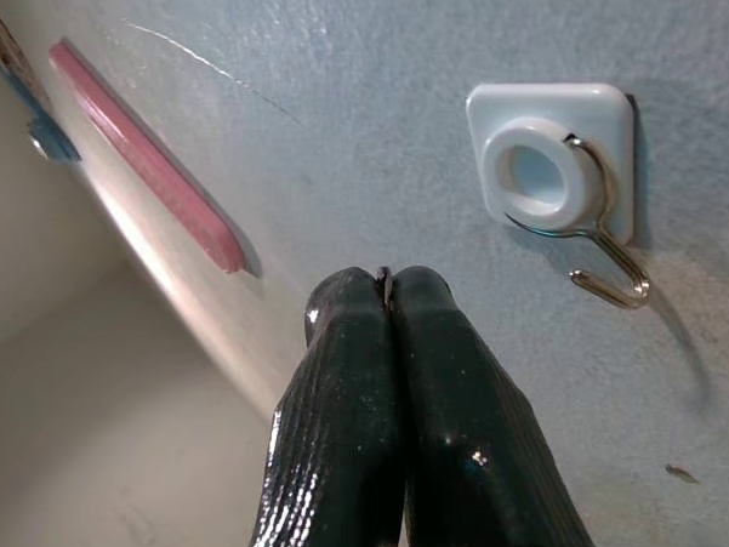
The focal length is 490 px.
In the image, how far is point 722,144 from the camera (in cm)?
9.0

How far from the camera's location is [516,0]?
0.102 metres

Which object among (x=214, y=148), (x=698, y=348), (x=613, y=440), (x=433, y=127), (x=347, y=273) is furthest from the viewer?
(x=214, y=148)

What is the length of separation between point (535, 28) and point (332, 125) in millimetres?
97

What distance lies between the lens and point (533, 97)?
4.25 inches

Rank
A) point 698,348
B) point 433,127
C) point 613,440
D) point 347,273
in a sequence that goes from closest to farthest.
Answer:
point 347,273
point 698,348
point 433,127
point 613,440

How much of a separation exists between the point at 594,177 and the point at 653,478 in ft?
0.402

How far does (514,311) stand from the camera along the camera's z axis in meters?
0.175

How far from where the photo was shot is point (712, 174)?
9.4 cm

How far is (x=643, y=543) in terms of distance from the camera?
0.667 ft

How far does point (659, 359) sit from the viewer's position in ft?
0.438

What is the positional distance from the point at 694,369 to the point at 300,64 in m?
0.156

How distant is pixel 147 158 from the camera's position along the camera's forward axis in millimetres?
428

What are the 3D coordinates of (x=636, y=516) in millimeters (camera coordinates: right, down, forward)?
(106, 95, 195)

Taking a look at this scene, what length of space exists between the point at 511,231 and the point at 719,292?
2.18 inches

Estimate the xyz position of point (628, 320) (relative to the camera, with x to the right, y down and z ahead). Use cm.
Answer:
(7.1, 1.3, 13.4)

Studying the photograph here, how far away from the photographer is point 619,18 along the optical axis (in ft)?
0.292

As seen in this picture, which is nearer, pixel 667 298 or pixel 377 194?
pixel 667 298

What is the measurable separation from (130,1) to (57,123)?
27.26 inches

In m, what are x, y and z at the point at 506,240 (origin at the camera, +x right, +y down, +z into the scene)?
(0.044, -0.010, 0.153)

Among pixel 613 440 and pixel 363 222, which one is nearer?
pixel 613 440

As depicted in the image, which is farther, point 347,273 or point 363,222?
point 363,222

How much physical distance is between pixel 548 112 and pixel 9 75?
1045mm
